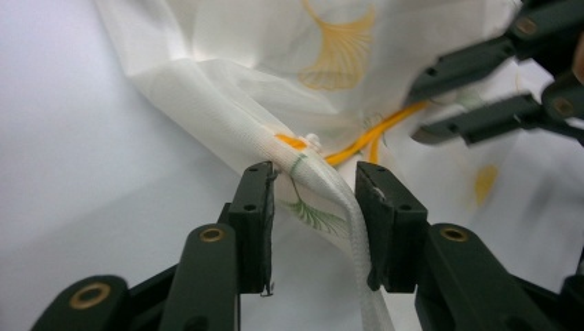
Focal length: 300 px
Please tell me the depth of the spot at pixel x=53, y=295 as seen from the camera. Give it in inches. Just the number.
4.5

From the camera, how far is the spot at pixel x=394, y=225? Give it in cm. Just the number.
7.1

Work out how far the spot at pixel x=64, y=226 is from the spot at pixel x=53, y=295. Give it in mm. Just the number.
27

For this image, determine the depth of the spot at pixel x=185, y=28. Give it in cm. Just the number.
17.6

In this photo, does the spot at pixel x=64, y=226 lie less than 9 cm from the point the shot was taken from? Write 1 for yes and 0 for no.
0

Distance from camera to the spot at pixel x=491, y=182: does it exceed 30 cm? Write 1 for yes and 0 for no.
0

